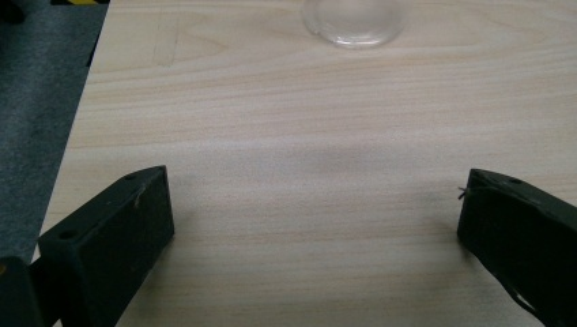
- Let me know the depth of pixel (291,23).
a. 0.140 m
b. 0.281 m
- a. 0.140 m
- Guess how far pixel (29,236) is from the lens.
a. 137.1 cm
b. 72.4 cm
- b. 72.4 cm
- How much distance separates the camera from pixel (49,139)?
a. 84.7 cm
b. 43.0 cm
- a. 84.7 cm
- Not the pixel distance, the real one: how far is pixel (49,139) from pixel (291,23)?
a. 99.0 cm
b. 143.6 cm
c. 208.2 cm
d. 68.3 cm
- a. 99.0 cm
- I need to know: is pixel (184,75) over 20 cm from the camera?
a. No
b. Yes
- a. No
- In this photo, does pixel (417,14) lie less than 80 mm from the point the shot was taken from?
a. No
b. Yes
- a. No
